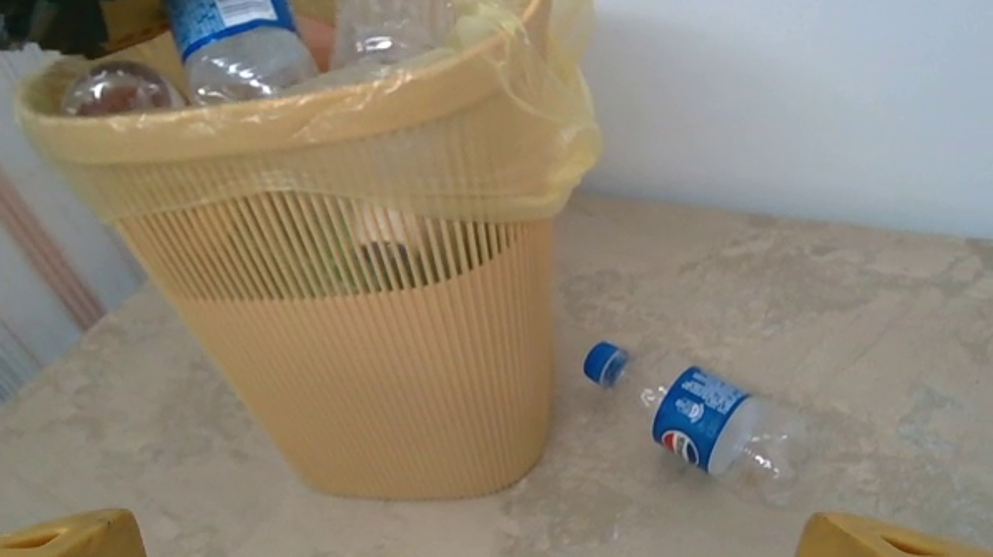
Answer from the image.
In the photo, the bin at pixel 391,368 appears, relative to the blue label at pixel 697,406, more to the left.
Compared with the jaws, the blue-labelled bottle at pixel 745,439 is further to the right in the image.
